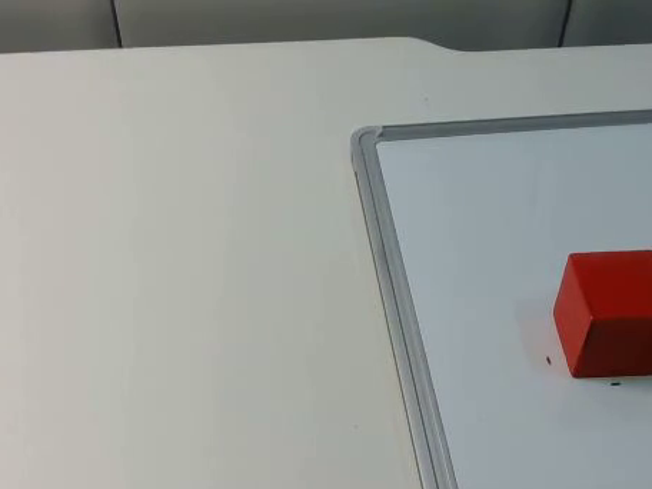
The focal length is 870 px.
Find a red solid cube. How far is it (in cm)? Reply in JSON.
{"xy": [619, 315], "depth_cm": 44.7}
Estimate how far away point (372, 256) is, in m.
0.556
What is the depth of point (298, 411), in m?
0.477
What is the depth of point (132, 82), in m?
0.684
